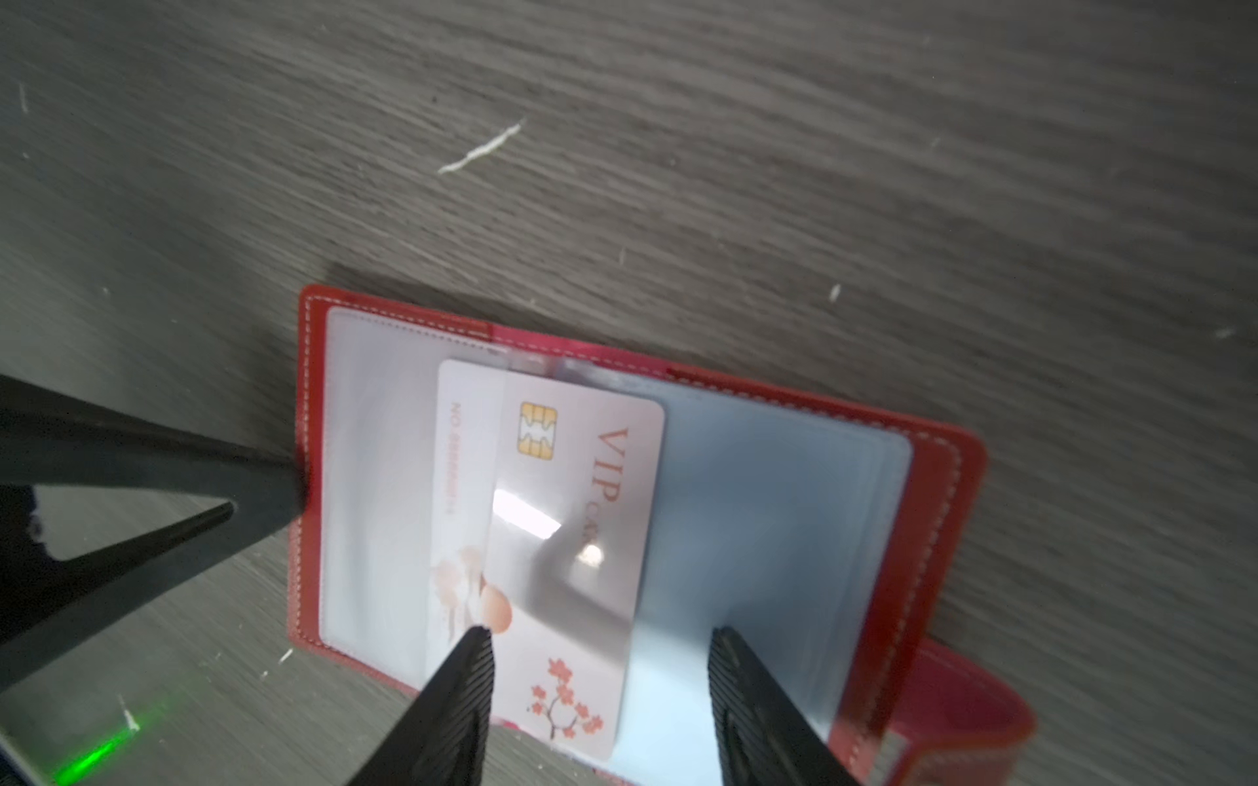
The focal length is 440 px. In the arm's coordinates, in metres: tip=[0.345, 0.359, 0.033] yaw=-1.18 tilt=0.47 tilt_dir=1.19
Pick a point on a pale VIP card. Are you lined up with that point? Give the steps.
Pale VIP card: pixel (578, 516)
Spot straight below the gripper: (624, 632)
Error right in the image ≈ -0.012 m
Error up in the image ≈ 0.024 m
Image right, in the arm's axes = (cos(yaw), sin(yaw)) = (cos(-1.18), sin(-1.18)) = (0.381, -0.925)
Image up, in the arm's axes = (-sin(yaw), cos(yaw)) = (0.925, 0.381)
Move = error right · image right + error up · image up = -0.012 · (0.381, -0.925) + 0.024 · (0.925, 0.381) = (0.018, 0.020) m
Target = tip + move = (0.345, 0.359) + (0.018, 0.020) = (0.363, 0.379) m
Length of the move = √(0.018² + 0.020²) = 0.027 m
Lined up (within 0.02 m)? 0.027 ≥ 0.02, so no
